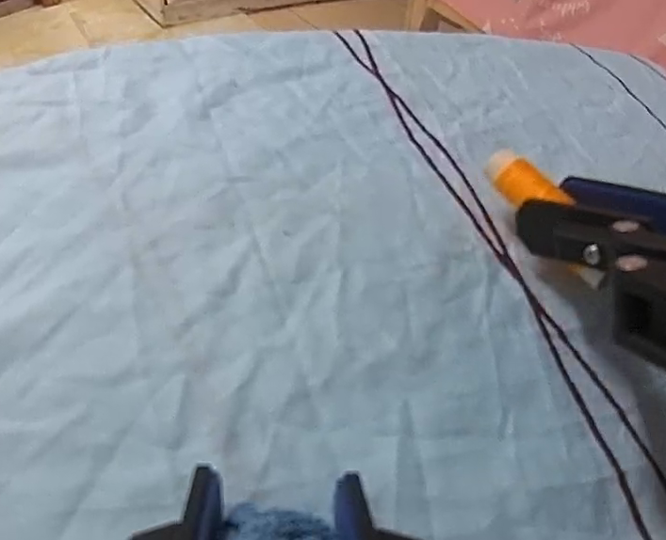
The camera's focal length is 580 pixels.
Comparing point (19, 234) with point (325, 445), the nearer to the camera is point (325, 445).
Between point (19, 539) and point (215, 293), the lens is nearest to point (19, 539).
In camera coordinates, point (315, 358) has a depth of 0.156 metres.
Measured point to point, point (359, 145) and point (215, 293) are 0.094 metres apart.
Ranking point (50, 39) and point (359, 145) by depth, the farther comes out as point (50, 39).
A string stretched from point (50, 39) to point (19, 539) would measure 2.231 metres.
